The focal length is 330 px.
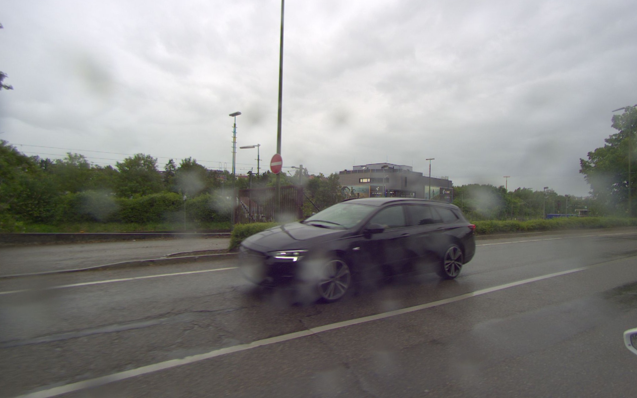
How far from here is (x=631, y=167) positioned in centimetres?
2494

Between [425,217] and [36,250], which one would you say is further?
[36,250]

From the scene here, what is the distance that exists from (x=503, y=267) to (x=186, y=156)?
187 ft

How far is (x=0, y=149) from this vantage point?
934 cm

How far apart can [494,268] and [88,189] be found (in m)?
48.6

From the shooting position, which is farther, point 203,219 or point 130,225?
point 203,219

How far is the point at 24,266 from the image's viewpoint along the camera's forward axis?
613 centimetres

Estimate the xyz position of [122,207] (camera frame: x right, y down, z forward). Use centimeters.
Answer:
(-2604, 109, 4403)

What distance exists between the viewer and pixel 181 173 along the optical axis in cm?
5612

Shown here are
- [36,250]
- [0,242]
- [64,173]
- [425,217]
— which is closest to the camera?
[425,217]

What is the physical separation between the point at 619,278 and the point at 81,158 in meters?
57.7

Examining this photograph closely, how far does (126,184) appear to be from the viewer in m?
49.1

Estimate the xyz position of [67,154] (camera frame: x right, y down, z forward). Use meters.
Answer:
(-34.03, -5.84, 45.02)

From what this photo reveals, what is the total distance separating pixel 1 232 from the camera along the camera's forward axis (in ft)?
29.1

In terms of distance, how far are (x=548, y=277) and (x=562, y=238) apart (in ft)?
24.1

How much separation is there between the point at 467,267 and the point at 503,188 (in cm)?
4947

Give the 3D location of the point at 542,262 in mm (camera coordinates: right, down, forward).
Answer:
(5275, 1443, 7744)

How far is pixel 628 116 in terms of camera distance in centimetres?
2577

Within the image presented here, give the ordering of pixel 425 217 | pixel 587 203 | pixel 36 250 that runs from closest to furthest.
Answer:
pixel 425 217 < pixel 36 250 < pixel 587 203

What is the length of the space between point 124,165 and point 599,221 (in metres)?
58.8

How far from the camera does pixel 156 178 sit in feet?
173

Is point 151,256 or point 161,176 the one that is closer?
point 151,256

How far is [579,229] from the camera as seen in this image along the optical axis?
54.7 ft
